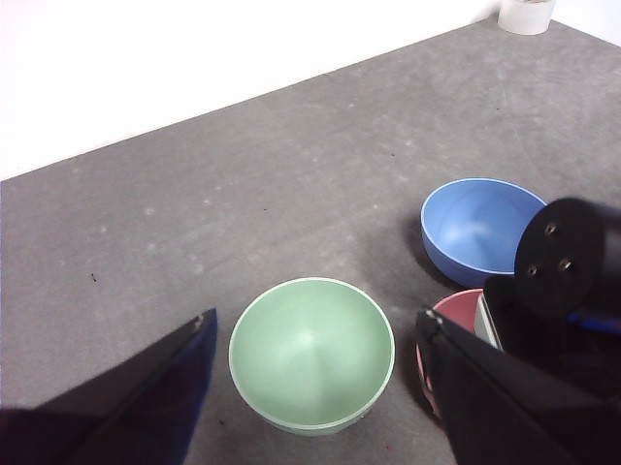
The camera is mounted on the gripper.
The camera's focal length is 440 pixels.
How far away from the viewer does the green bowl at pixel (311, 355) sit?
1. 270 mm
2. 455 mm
2
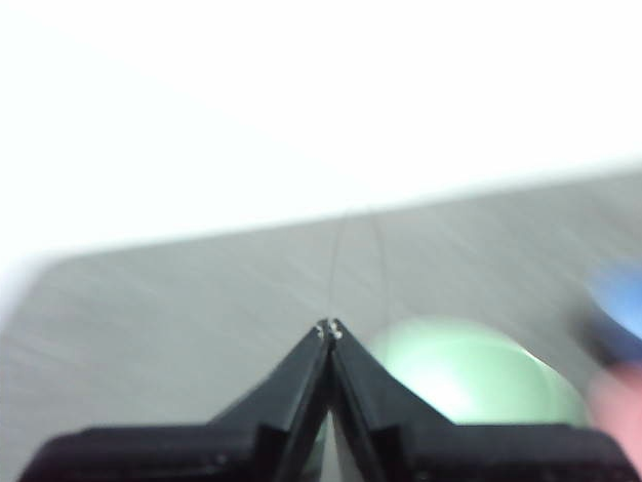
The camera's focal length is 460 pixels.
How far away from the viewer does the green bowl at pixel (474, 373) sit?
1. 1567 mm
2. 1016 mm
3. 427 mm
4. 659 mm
3
